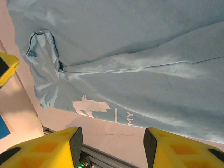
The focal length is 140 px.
With respect to the fingers, the white lettering seen at (130, 114) is located on the right.
